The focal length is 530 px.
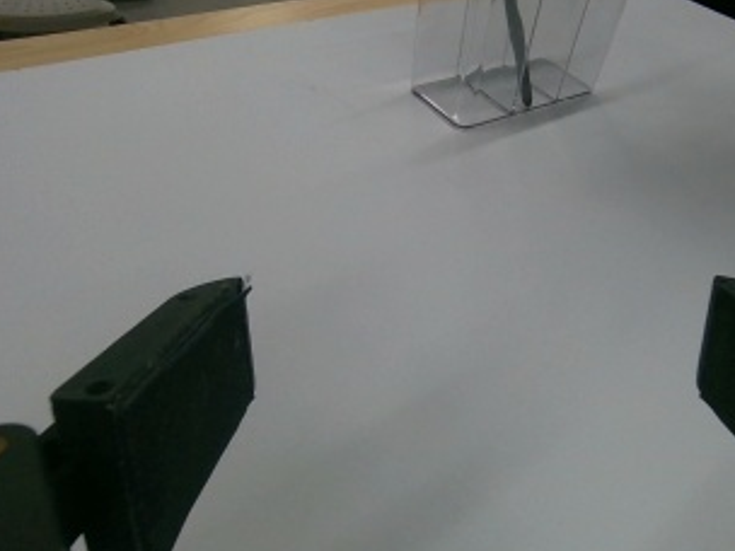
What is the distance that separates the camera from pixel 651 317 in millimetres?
223

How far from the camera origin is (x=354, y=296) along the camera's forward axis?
8.99 inches

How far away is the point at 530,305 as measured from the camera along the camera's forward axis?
227mm

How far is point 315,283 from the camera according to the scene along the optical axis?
232mm

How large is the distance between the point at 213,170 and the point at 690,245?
25.2 cm

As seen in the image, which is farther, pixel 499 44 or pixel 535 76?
pixel 535 76

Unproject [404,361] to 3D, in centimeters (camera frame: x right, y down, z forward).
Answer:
(1.5, 3.4, 20.6)

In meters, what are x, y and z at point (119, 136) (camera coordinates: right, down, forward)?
(-0.135, -0.076, 0.302)

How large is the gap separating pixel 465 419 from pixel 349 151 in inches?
6.84

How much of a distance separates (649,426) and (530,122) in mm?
215

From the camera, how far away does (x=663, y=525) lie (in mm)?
163

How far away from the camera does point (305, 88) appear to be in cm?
34.8

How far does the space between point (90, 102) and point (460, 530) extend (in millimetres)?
309

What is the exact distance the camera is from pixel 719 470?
17.5 cm

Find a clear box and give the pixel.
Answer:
(521, 47)

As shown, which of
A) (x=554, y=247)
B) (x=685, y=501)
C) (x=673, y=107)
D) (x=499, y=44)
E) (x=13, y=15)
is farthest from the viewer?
(x=13, y=15)

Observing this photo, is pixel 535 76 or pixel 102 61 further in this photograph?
pixel 102 61

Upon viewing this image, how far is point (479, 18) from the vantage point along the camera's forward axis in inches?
10.70
